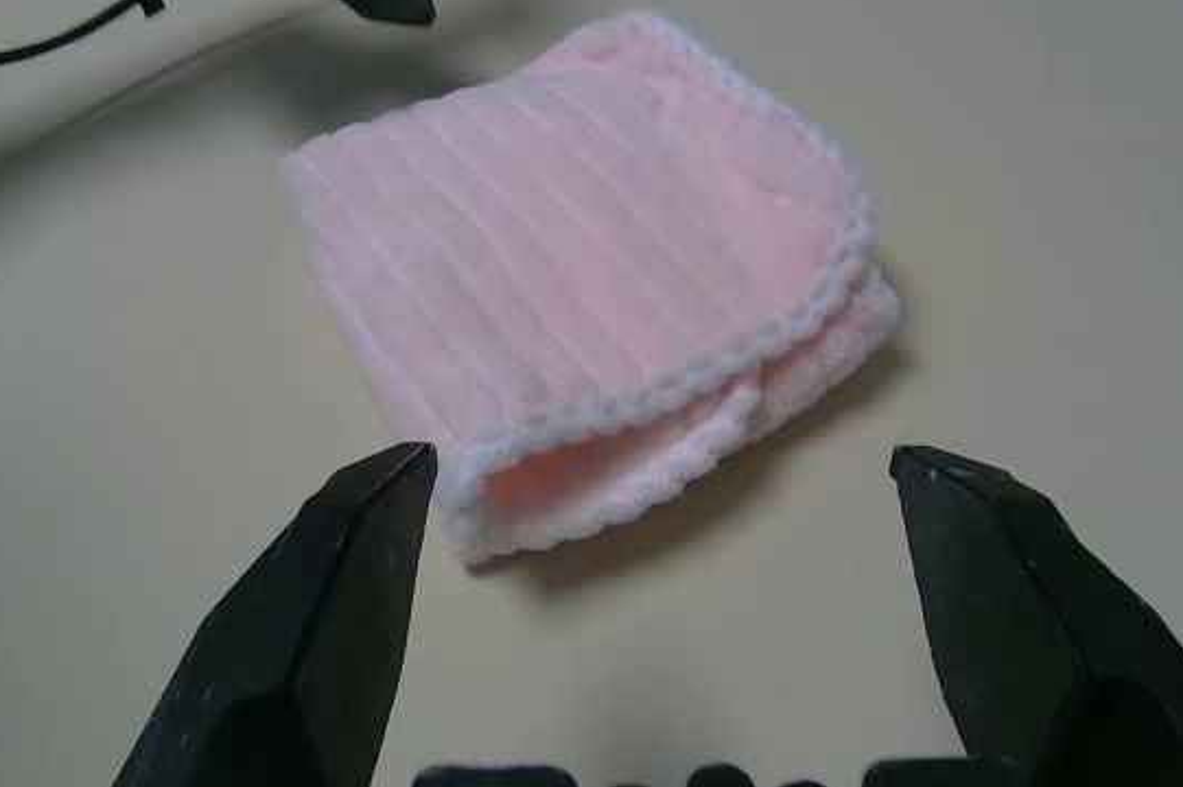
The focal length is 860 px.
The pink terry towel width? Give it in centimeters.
13.8 centimeters
